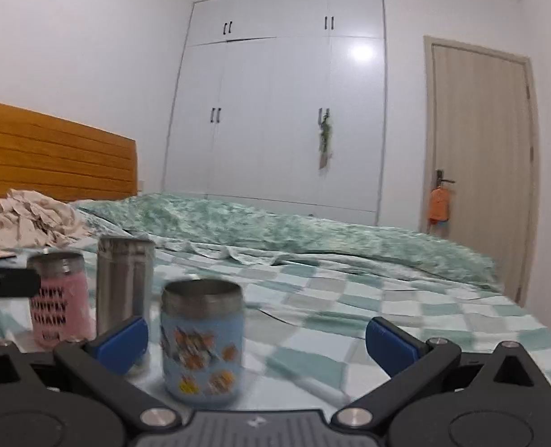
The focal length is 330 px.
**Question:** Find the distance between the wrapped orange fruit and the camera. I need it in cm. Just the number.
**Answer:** Not in this picture.

**Question:** Looking at this photo, what's the depth of the blue cartoon cup, in cm? Just the number.
**Answer:** 26.8

